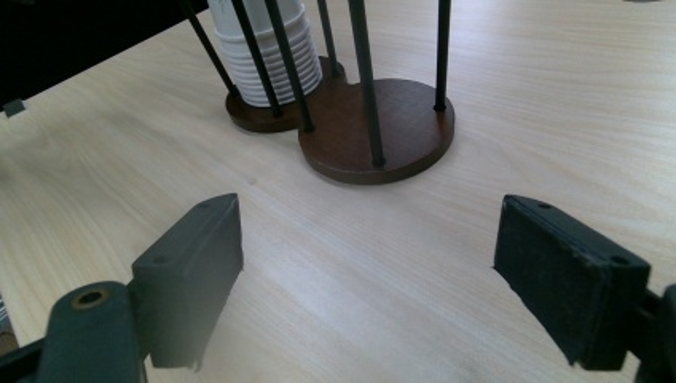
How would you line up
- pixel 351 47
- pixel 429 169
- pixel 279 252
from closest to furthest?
1. pixel 279 252
2. pixel 429 169
3. pixel 351 47

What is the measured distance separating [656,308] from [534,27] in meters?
0.32

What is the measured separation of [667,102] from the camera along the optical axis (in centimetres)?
21.0

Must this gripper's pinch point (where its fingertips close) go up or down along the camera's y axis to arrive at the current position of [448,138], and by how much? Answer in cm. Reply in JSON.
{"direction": "up", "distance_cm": 4.2}

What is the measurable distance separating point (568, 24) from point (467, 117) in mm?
156

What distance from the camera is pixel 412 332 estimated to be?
0.15 meters

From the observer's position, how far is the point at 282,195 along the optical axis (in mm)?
221

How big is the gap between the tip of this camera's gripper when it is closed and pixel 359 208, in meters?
0.09

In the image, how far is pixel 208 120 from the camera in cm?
30.7

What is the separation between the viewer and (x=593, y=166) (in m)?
0.19

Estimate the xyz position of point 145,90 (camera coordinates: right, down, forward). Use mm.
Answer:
(-211, -113, 381)

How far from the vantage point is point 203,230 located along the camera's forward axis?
78mm

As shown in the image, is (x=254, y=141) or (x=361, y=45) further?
(x=254, y=141)

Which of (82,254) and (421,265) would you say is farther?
(82,254)

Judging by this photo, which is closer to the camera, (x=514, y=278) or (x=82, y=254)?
(x=514, y=278)

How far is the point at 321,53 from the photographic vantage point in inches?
14.04

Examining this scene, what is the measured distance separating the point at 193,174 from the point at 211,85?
142mm

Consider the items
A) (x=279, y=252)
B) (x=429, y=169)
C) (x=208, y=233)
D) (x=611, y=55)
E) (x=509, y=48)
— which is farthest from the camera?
(x=509, y=48)

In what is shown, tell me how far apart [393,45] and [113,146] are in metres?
0.28

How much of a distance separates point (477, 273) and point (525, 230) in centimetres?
8.1

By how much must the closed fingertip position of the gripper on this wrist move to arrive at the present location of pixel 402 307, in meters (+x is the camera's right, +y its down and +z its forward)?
(0.021, 0.043, 0.043)

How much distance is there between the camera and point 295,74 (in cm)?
21.7

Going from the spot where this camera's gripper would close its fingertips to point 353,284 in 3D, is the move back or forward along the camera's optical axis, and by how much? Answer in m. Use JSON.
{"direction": "forward", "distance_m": 0.055}

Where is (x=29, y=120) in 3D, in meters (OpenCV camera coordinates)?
(-0.347, -0.081, 0.388)

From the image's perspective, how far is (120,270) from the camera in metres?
0.20

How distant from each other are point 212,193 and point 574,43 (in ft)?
0.99

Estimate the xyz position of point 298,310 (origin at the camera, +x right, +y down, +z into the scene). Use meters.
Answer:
(-0.018, 0.056, 0.164)
